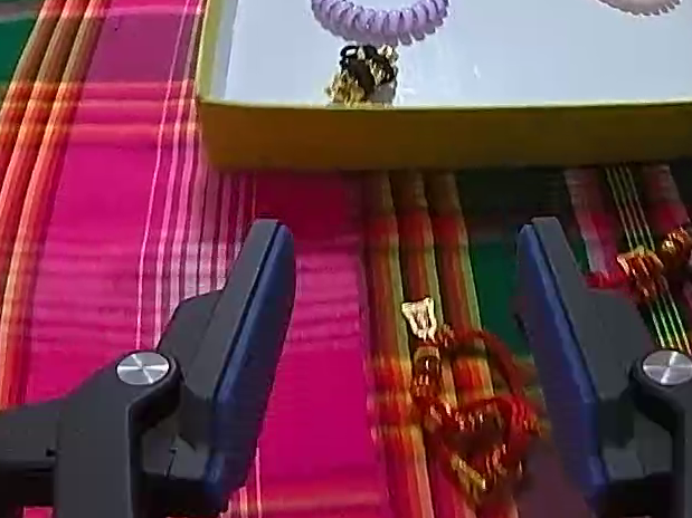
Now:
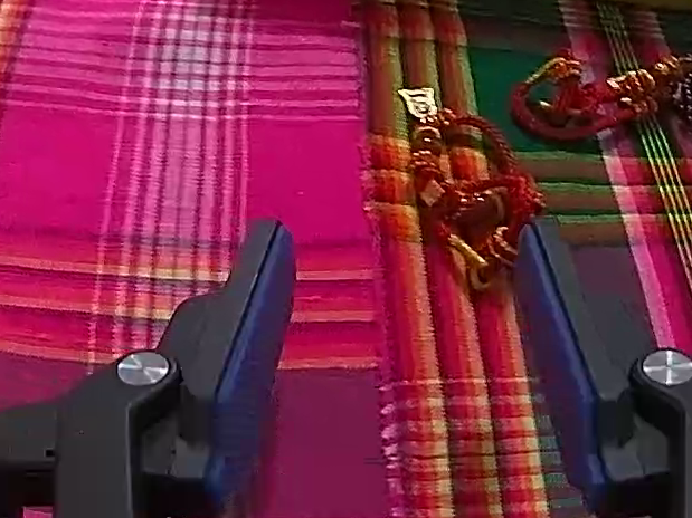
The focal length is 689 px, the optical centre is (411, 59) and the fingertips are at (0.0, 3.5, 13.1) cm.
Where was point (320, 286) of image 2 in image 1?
[334, 511]
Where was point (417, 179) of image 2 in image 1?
[419, 406]
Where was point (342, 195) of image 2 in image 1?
[349, 422]
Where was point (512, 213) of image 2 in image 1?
[512, 433]
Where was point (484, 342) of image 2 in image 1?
out of view
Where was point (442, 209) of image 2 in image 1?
[443, 434]
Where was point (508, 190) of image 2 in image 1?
[508, 409]
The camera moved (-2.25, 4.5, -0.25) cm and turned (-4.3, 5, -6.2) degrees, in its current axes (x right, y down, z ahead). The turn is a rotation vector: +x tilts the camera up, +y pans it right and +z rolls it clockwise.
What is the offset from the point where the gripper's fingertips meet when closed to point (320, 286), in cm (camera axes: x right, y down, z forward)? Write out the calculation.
Match in image 1: (334, 511)
Lens distortion: too large to triangulate
Depth by eye ≈ 14.7 cm
Right of the camera ≈ -2.0 cm
Down from the camera ≈ 5.1 cm
From the fingertips = (right, down, depth) - fingertips = (-2.0, 5.1, 14.7) - (0.0, 3.5, 13.1) = (-2.0, 1.6, 1.6) cm
Would the fingertips close on that exact spot? no
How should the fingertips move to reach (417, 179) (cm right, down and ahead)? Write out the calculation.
Match in image 1: (419, 406)
Lens distortion: too large to triangulate
Depth by eye ≈ 16.9 cm
Right of the camera = (x - centre x) · depth / focal length = (417 - 411) · 16.9 / 689 = 0.1 cm
Down from the camera = (y - centre y) · depth / focal length = (179 - 59) · 16.9 / 689 = 2.9 cm
From the fingertips = (right, down, depth) - fingertips = (0.1, 2.9, 16.9) - (0.0, 3.5, 13.1) = (0.1, -0.6, 3.8) cm
Would the fingertips close on that exact spot? no
